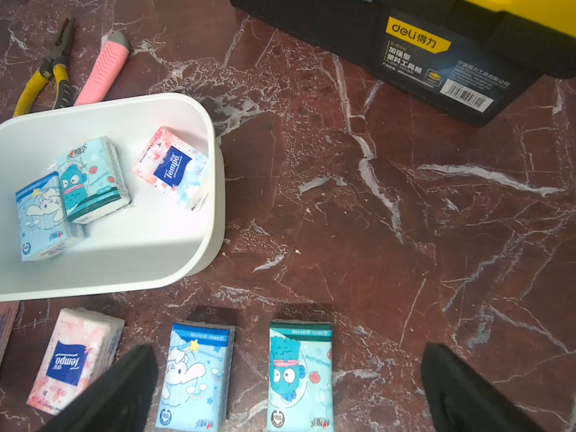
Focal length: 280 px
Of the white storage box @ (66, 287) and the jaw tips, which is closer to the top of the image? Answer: the white storage box @ (66, 287)
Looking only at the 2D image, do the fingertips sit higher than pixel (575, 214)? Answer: no
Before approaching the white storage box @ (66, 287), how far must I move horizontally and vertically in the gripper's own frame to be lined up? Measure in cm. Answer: left by 18.6 centimeters, down by 8.0 centimeters
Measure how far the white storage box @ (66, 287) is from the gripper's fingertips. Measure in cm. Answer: 23.3 centimeters
